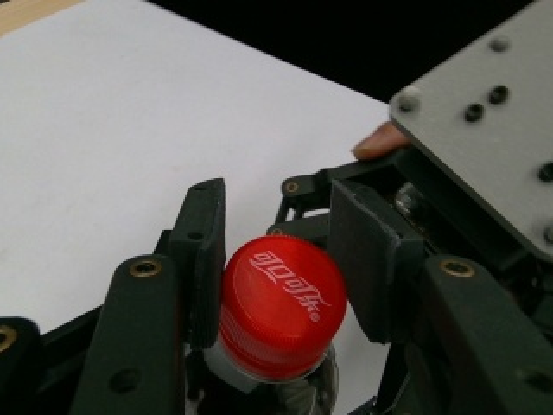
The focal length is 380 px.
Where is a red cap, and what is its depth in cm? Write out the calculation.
Pixel: (284, 291)
Opposite edges: (278, 381), (288, 238)
Apparent size = √((288 − 278)² + (381 − 238)²) = 143 px
Actual size ≈ 3.8 cm
Depth = focal length × actual size ÷ apparent size = 380 × 3.8 ÷ 143 = 10.1 cm
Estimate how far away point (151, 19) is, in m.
0.49
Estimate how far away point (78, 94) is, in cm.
38.2
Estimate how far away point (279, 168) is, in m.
0.37
